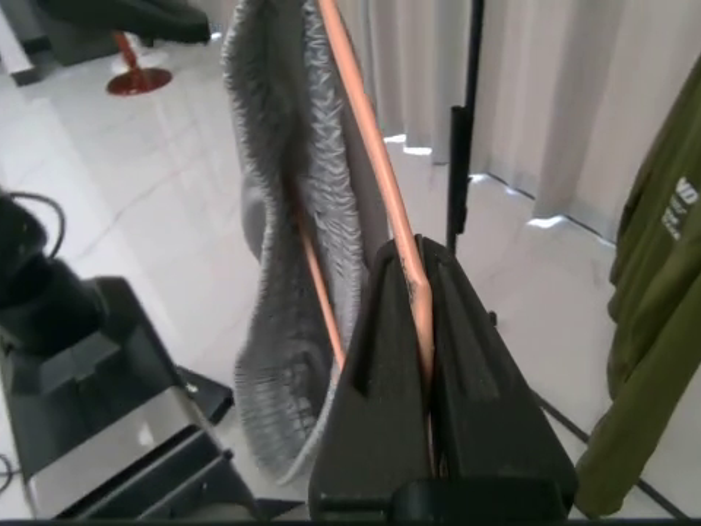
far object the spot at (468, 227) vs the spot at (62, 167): the spot at (62, 167)
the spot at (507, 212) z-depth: 6 ft
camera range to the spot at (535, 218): 6 ft
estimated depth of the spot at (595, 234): 5 ft
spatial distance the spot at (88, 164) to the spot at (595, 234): 8 ft
